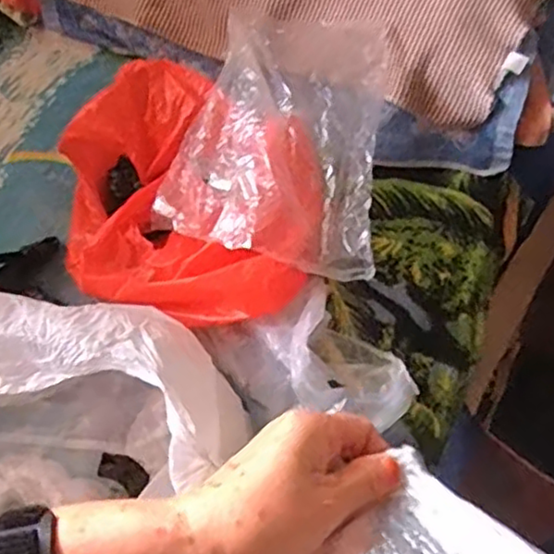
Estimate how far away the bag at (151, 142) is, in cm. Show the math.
Endpoints: (185, 66), (185, 325)
Physical size ≈ 26.2 cm
Size in pixels = 325 - 66 = 259 px
Focal length ≈ 670 px
Distance from the camera = focal length · physical size / size in pixels = 670 · 26.2 / 259 = 67.8 cm
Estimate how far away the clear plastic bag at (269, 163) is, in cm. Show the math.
Endpoints: (267, 17), (269, 256)
Physical size ≈ 24.2 cm
Size in pixels = √((269 - 267)² + (256 - 17)²) = 239 px
Distance from the camera = focal length · physical size / size in pixels = 670 · 24.2 / 239 = 67.8 cm
